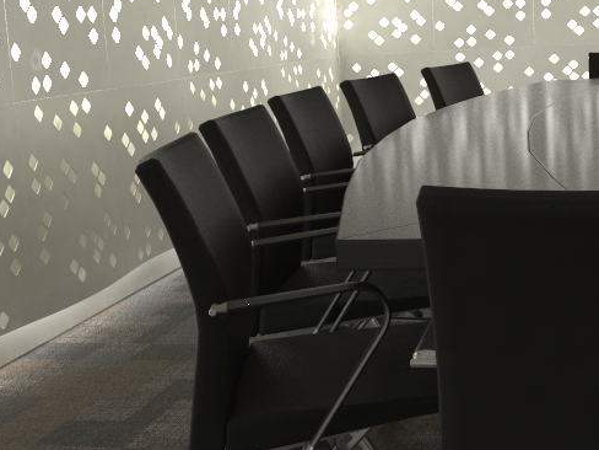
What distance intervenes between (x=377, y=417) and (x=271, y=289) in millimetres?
799

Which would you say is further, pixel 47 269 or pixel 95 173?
pixel 95 173

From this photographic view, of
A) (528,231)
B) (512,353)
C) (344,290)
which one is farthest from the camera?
(344,290)

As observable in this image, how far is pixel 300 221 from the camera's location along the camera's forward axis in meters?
2.14

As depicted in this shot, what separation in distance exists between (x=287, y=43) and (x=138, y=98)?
1.88m

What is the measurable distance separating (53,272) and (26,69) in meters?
0.62

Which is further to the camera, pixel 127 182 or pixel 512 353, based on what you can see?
pixel 127 182

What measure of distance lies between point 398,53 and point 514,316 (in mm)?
5462

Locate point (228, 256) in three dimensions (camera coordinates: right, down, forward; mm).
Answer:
(-116, 51, 1833)

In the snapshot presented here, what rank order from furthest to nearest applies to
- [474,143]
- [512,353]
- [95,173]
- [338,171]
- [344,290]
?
[95,173] > [338,171] > [474,143] > [344,290] > [512,353]

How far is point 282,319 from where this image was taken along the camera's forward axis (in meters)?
2.23

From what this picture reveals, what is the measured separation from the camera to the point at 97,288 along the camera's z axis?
3680 millimetres

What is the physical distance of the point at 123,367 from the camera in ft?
10.5

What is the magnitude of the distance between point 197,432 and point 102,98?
2.34 metres

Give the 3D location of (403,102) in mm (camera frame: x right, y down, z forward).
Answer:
(365, -431, 3813)

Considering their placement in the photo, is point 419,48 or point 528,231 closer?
point 528,231

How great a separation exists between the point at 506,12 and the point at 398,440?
4.29m

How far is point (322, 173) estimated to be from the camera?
284 centimetres

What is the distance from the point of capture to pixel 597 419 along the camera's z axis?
1.14 m

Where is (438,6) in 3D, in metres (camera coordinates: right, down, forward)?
(0.82, -1.29, 6.36)

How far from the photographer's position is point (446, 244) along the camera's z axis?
44.3 inches

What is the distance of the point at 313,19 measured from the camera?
610 cm

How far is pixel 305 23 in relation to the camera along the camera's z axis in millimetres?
5961
